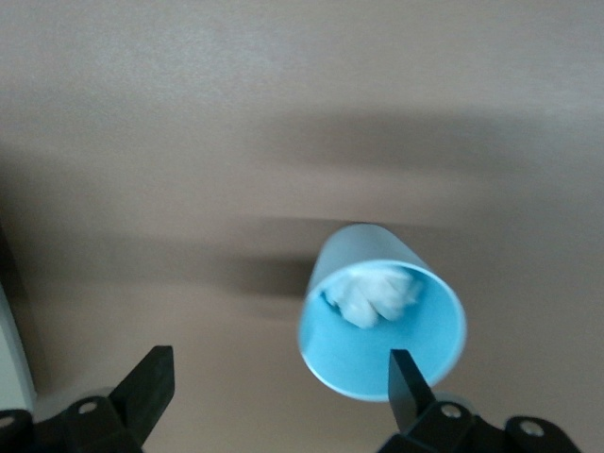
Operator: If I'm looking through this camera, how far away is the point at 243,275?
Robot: About 25.2 cm.
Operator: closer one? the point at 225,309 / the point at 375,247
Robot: The point at 375,247.
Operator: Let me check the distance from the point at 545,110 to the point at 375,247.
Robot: About 13.0 cm.
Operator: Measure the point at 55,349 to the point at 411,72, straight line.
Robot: About 32.0 cm.
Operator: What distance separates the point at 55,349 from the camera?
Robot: About 28.0 cm.
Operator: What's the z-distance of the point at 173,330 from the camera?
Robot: About 27.0 cm.
